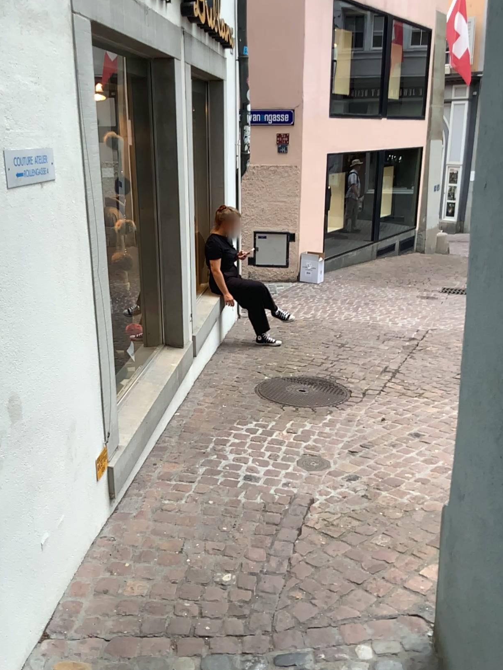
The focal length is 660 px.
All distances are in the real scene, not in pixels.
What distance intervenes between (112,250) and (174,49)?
1307mm

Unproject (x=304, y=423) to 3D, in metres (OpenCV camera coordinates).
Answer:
(0.35, 0.59, 4.35)

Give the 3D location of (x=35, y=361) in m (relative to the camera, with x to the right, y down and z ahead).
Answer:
(-0.73, 0.09, 2.20)

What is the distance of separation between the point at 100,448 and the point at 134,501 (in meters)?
0.41

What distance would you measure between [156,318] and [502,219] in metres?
3.29

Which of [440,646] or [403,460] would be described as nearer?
[440,646]

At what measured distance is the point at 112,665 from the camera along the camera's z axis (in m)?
2.18

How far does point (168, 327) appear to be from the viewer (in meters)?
4.68

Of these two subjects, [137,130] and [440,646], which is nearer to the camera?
[440,646]

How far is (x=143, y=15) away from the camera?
341 centimetres

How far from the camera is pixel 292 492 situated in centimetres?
341

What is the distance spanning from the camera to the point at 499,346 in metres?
1.65

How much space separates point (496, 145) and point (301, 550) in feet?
6.32

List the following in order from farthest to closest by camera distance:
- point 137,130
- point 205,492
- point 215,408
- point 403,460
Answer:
point 215,408, point 137,130, point 403,460, point 205,492

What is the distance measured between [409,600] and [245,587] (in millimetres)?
637

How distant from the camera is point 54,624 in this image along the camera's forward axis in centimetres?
236

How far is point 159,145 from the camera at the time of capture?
14.1ft

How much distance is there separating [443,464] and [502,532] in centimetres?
204

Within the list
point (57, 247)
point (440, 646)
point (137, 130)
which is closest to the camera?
point (440, 646)

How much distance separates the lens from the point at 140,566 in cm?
273

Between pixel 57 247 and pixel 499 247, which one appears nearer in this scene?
pixel 499 247

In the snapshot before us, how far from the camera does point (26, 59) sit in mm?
2088

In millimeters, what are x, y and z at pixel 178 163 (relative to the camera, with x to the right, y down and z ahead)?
(-490, -1137, 4392)
